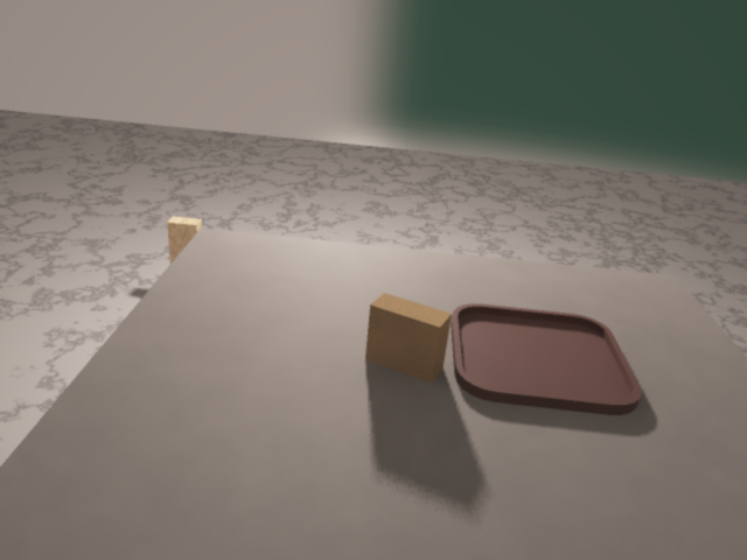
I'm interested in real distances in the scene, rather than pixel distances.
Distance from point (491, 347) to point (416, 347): 13.0 centimeters
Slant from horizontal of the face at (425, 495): 0°
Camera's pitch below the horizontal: 26°
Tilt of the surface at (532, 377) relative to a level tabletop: 0°
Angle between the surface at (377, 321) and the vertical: 0°
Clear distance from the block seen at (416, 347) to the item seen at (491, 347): 1.3 centimeters
